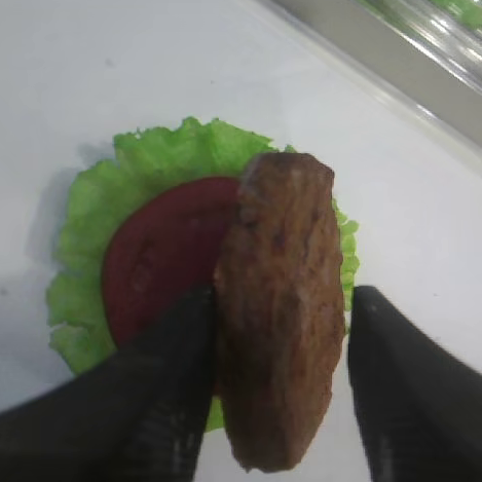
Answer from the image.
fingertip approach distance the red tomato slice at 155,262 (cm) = 5.6
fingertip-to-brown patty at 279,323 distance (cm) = 1.2
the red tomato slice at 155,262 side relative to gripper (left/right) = left
